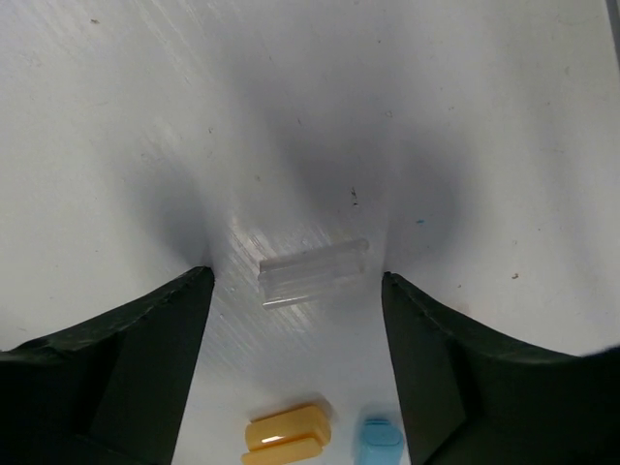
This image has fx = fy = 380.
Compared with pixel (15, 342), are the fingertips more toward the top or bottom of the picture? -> top
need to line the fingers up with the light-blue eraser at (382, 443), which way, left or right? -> right
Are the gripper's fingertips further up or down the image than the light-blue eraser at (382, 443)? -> up
